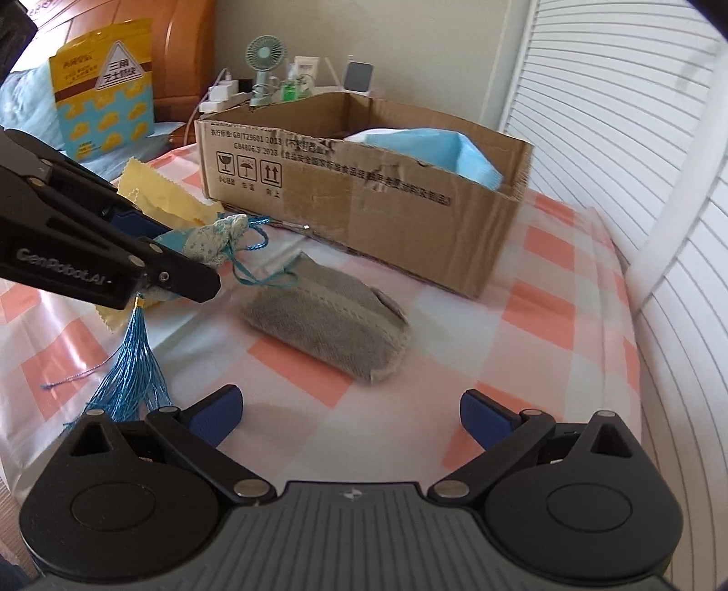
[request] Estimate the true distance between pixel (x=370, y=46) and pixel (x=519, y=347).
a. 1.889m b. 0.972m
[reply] b. 0.972m
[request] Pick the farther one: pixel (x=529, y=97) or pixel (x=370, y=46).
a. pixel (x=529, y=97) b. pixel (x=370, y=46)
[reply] b. pixel (x=370, y=46)
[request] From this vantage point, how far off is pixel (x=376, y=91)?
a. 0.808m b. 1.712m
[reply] a. 0.808m
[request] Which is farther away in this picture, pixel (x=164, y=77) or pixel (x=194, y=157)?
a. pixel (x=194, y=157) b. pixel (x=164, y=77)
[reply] b. pixel (x=164, y=77)
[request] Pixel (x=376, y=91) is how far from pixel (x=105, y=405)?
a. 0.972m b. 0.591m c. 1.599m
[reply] a. 0.972m
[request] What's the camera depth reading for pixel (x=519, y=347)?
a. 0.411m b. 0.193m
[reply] b. 0.193m
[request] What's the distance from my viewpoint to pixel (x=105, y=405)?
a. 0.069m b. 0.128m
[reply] b. 0.128m
